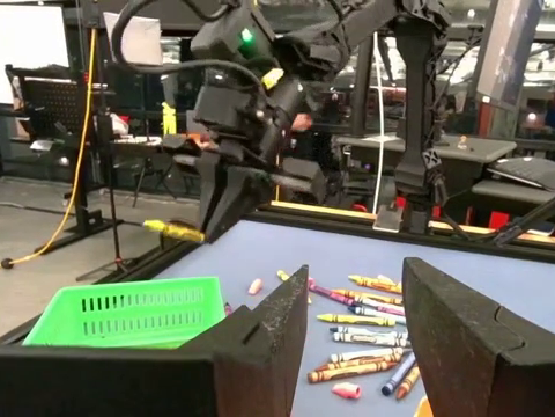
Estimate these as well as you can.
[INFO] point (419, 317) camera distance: 8.9 centimetres.
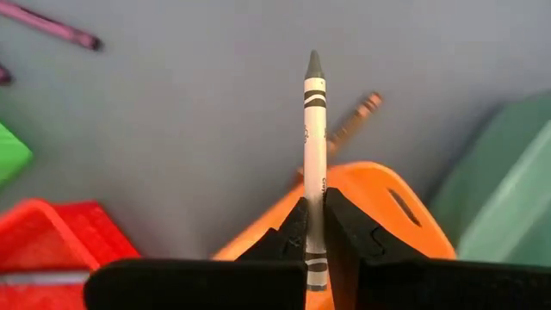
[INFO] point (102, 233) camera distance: 16.8 centimetres.
